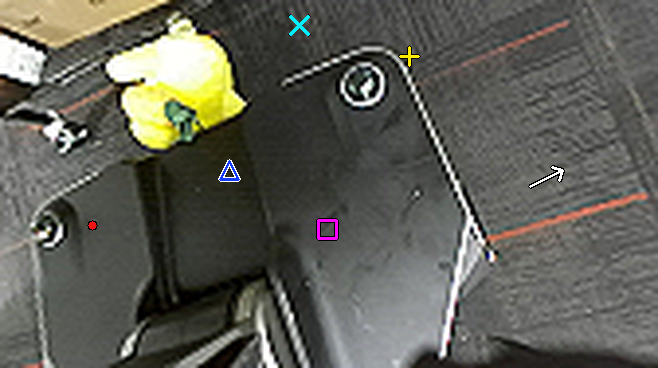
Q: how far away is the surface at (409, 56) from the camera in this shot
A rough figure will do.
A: Its depth is about 70 cm.
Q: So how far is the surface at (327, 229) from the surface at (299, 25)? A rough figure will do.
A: That's roughly 53 cm.
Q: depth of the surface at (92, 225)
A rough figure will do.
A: Estimated at 54 cm.
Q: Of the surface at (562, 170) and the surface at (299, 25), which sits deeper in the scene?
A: The surface at (299, 25) is further.
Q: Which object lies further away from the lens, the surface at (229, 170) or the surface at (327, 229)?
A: Looks like the surface at (229, 170).
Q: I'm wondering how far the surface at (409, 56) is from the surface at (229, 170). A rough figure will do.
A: The distance is about 44 cm.
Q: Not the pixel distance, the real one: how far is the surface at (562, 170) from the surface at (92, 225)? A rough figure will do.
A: Roughly 81 cm.
